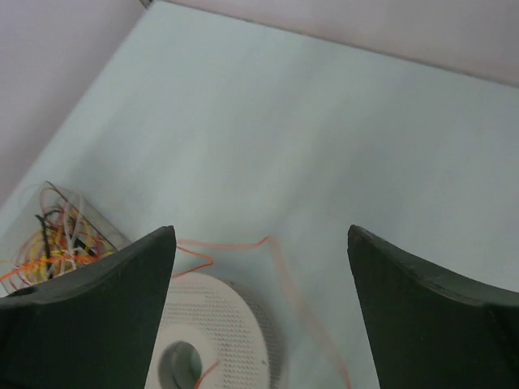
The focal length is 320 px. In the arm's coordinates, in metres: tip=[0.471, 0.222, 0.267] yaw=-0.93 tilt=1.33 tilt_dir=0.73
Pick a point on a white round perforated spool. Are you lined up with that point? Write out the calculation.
White round perforated spool: pixel (206, 315)
Going straight down, the gripper lands at: (337, 294)
Gap right in the image ≈ -0.130 m
Gap up in the image ≈ -0.023 m
Image right, in the arm's axes = (cos(yaw), sin(yaw)) = (cos(-0.93), sin(-0.93)) = (0.598, -0.802)
Image up, in the arm's axes = (-sin(yaw), cos(yaw)) = (0.802, 0.598)
Move = gap right × image right + gap up × image up = -0.130 × (0.598, -0.802) + (-0.023) × (0.802, 0.598) = (-0.096, 0.091) m
New position = tip + move = (0.471, 0.222) + (-0.096, 0.091) = (0.375, 0.313) m
Length of the move = √((-0.096)² + 0.091²) = 0.132 m
Lined up (within 0.02 m)? 0.132 ≥ 0.02, so no
